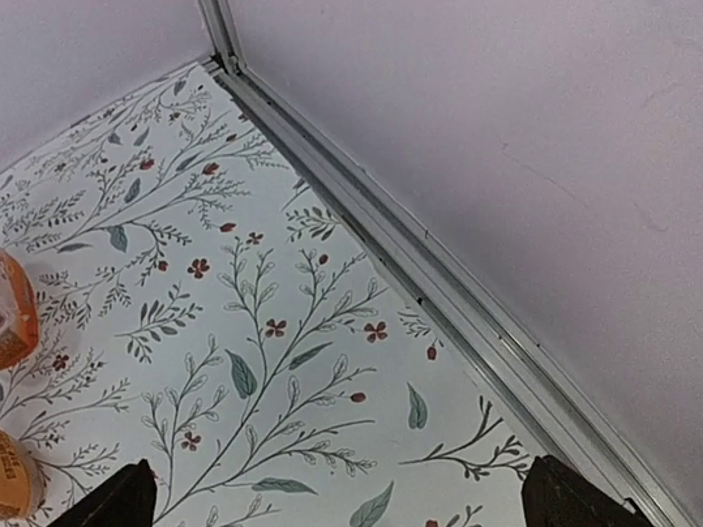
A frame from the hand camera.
Between point (31,180) and the metal rail seen at (436,291), the one that comes first in depth is the metal rail seen at (436,291).
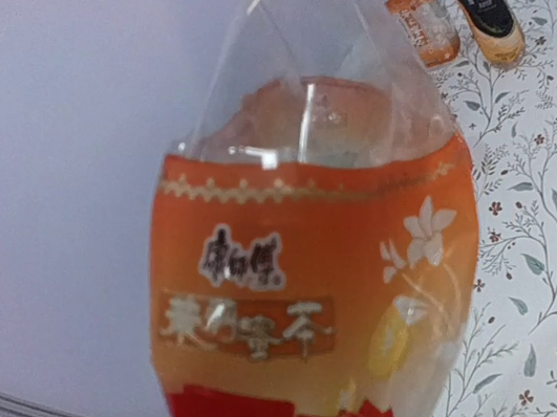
Between point (129,321) and point (9,235), the one that comes first in depth is point (9,235).
